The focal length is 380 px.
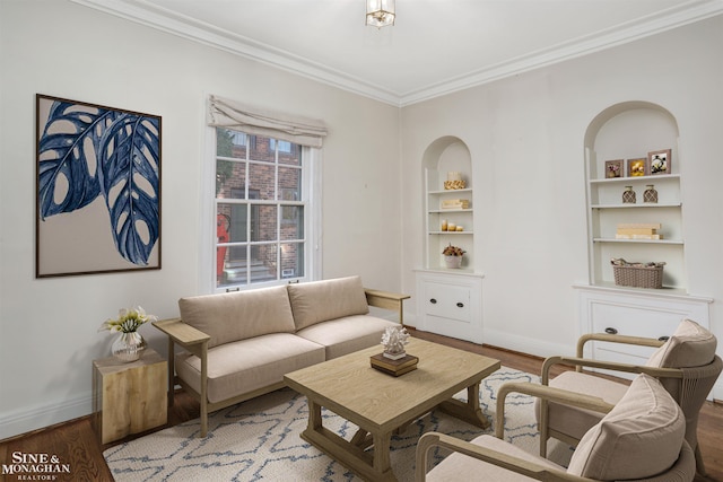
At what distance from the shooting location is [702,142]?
287 centimetres

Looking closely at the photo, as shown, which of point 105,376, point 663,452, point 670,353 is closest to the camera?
point 663,452

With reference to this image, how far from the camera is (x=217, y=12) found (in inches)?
114

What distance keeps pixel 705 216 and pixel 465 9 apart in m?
2.38

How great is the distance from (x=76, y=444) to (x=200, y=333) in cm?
93

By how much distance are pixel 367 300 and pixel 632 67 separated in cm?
313

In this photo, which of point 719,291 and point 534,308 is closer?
point 719,291

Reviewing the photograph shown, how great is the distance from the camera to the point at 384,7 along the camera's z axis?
2.40 m

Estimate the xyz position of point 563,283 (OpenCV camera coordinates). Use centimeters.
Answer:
(190, 40, 358)

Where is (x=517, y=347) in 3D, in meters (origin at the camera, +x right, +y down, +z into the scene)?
(1.60, 1.09, 3.90)

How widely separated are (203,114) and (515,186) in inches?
119

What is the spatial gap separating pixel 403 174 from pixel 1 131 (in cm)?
376

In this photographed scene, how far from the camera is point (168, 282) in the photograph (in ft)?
9.74

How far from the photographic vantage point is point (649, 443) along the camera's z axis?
3.25 feet

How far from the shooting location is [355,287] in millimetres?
3795

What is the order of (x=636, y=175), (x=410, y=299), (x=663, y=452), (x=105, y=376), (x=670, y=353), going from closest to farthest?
1. (x=663, y=452)
2. (x=670, y=353)
3. (x=105, y=376)
4. (x=636, y=175)
5. (x=410, y=299)

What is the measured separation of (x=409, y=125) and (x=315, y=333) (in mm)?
2939

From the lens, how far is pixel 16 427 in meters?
2.33

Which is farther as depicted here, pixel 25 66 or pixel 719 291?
pixel 719 291

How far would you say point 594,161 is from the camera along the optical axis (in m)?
3.60

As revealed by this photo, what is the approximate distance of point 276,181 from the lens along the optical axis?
370 cm

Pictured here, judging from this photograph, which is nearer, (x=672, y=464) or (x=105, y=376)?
(x=672, y=464)

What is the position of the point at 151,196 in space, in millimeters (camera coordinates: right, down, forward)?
(-1581, -332, 2865)
